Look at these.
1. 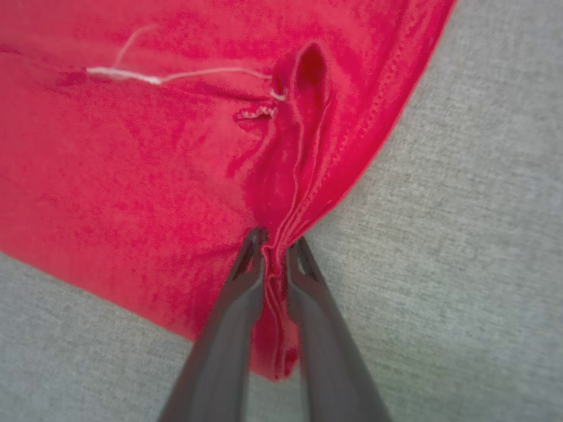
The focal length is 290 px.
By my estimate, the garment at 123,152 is 0.101 metres from the camera.
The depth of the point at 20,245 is 0.105 metres.
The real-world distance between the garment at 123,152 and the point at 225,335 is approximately 0.077 metres.
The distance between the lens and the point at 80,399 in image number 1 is 0.108 metres.
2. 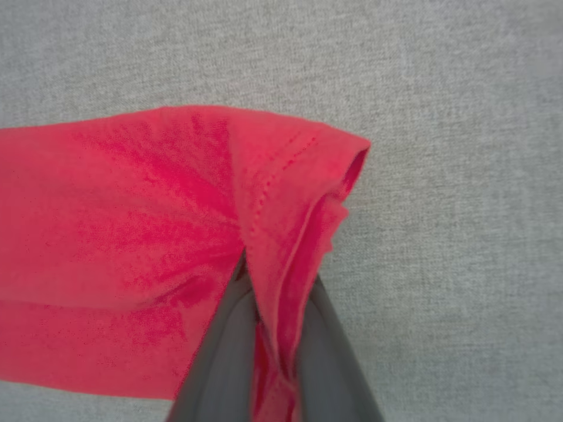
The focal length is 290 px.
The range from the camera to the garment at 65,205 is 0.125 metres.
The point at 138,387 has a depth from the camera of 0.140 metres.
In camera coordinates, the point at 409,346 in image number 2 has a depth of 0.125 metres.
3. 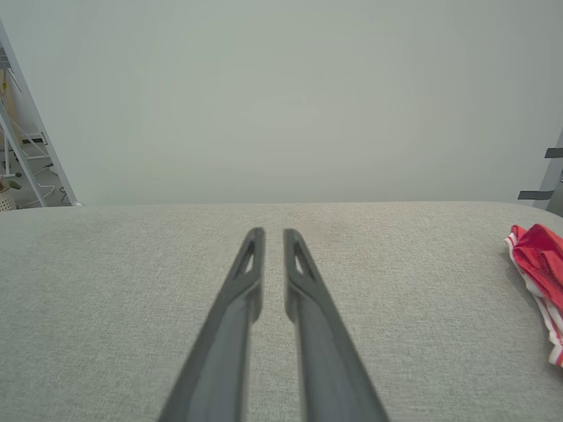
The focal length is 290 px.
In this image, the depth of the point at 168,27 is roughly 0.548 metres.
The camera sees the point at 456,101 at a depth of 0.553 metres.
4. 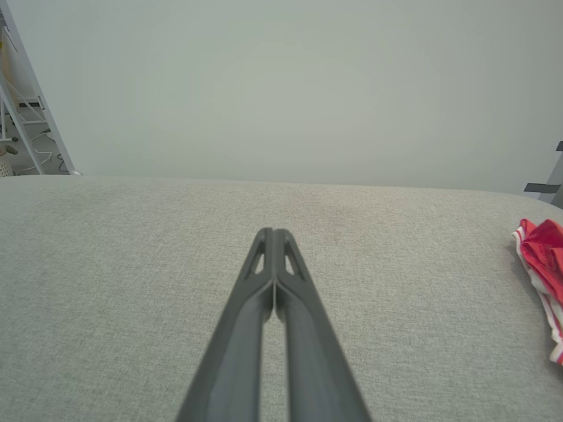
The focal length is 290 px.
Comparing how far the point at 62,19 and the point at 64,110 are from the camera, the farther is the point at 64,110.
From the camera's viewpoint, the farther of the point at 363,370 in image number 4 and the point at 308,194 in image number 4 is the point at 308,194 in image number 4.
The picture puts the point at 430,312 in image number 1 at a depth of 0.094 metres.
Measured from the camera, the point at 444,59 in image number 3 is 0.520 metres away.
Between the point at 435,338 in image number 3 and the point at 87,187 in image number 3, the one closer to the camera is the point at 435,338 in image number 3.
